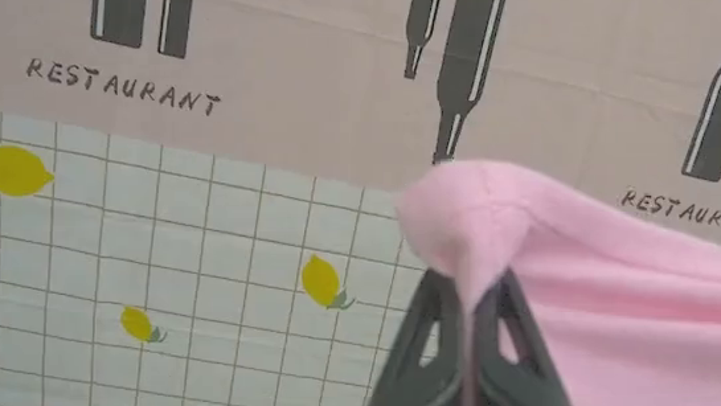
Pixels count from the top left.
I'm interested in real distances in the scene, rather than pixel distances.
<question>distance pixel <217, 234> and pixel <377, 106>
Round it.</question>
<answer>Roughly 0.19 metres.</answer>
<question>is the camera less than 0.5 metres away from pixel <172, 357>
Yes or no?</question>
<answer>No.</answer>
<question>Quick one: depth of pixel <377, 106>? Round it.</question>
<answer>Roughly 0.58 metres.</answer>
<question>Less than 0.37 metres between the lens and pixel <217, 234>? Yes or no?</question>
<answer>No.</answer>
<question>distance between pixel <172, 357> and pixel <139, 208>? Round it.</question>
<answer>Roughly 0.15 metres.</answer>
